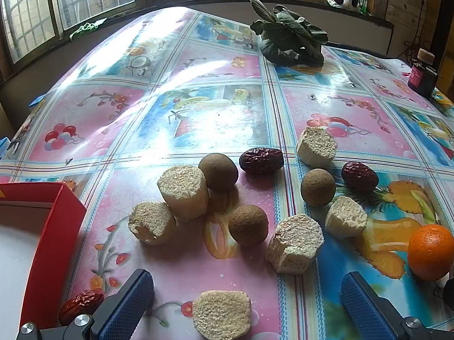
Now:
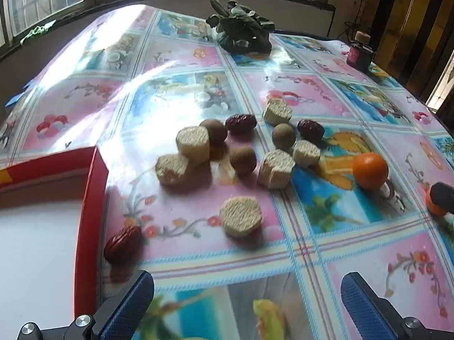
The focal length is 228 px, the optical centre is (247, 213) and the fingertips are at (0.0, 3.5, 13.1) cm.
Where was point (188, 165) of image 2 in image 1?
[171, 221]
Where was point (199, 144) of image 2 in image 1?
[184, 195]
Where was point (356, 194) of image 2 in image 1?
[405, 285]
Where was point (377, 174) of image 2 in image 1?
[442, 262]
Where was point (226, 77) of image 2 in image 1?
[261, 93]
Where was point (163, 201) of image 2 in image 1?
[137, 264]
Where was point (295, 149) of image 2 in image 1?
[330, 212]
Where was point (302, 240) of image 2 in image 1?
out of view
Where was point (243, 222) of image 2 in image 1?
[220, 331]
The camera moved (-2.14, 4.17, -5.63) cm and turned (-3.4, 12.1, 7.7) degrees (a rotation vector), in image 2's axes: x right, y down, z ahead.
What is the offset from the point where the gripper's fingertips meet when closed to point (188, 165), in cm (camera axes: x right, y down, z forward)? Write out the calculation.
Match in image 1: (171, 221)
Lens distortion: small
With the camera's turn undone = (171, 221) rotated by (3.4, -12.1, -7.7) degrees = (114, 222)
Shift in x = 114 - 188 = -74 px
Pixels from centre = 114 - 247 = -133 px
Depth = (focal length · move right - pixels from centre · move ahead) / shift = (228 · (-2.14) - (-133) · (-5.63)) / (-74) = (-487.92 - 748.79) / (-74) = -1236.71 / (-74) = 16.7 cm
Right of the camera ≈ -4.5 cm
Down from the camera ≈ -3.7 cm
From the fingertips = (right, down, depth) - fingertips = (-4.5, -3.7, 16.7) - (0.0, 3.5, 13.1) = (-4.5, -7.2, 3.6) cm
Would closing now pinch that exact spot? no
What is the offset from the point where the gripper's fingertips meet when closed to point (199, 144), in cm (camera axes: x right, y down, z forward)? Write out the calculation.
Match in image 1: (184, 195)
Lens distortion: small
With the camera's turn undone = (184, 195) rotated by (3.4, -12.1, -7.7) degrees = (125, 192)
Shift in x = 125 - 199 = -74 px
Pixels from centre = 125 - 247 = -122 px
Depth = (focal length · move right - pixels from centre · move ahead) / shift = (228 · (-2.14) - (-122) · (-5.63)) / (-74) = (-487.92 - 686.86) / (-74) = -1174.78 / (-74) = 15.9 cm
Right of the camera ≈ -3.5 cm
Down from the camera ≈ -5.1 cm
From the fingertips = (right, down, depth) - fingertips = (-3.5, -5.1, 15.9) - (0.0, 3.5, 13.1) = (-3.5, -8.6, 2.8) cm
Would closing now pinch that exact spot? no
